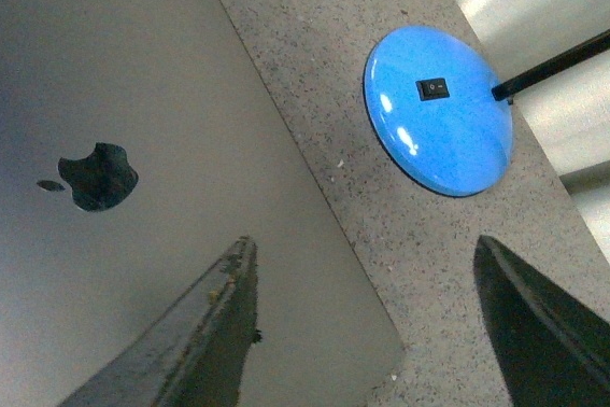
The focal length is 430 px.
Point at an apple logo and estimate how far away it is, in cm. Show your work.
Position in the image: (101, 180)
Endpoints: (88, 156), (114, 205)
Size in the image = √((114 − 88)² + (205 − 156)²) = 55 px
Actual size ≈ 2.6 cm
Depth = focal length × actual size ÷ size in the image = 430 × 2.6 ÷ 55 = 20.3 cm
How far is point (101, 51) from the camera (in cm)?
21.8
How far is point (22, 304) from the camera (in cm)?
16.8
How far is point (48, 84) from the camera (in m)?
0.200
